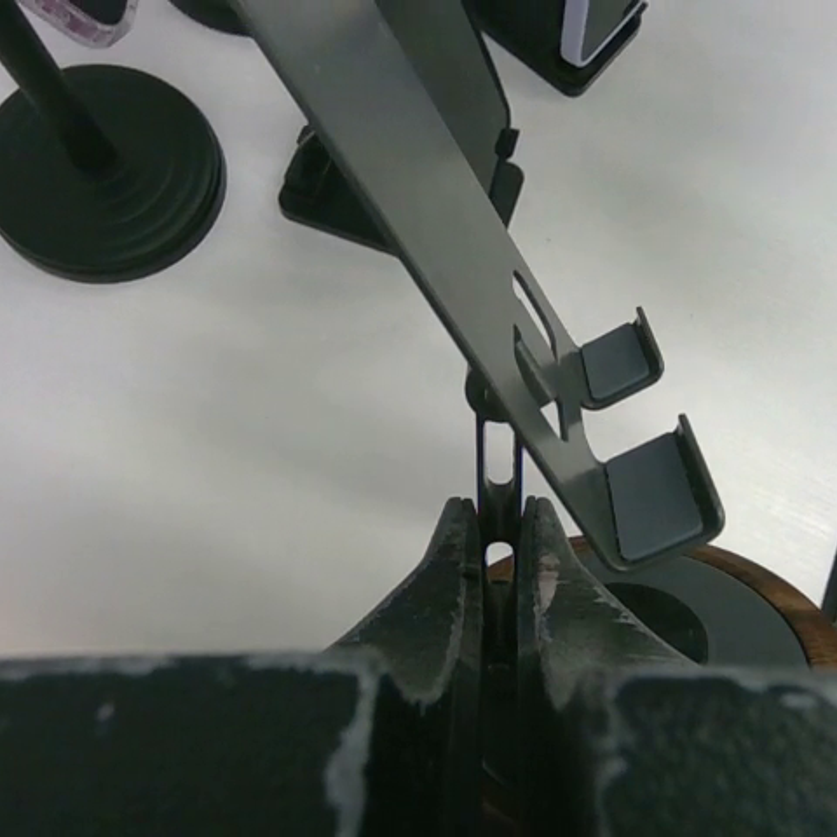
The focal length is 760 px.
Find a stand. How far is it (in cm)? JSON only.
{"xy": [98, 164], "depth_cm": 35.3}
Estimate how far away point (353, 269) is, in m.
0.383
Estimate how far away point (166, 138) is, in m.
0.368
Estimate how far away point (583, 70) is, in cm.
41.4
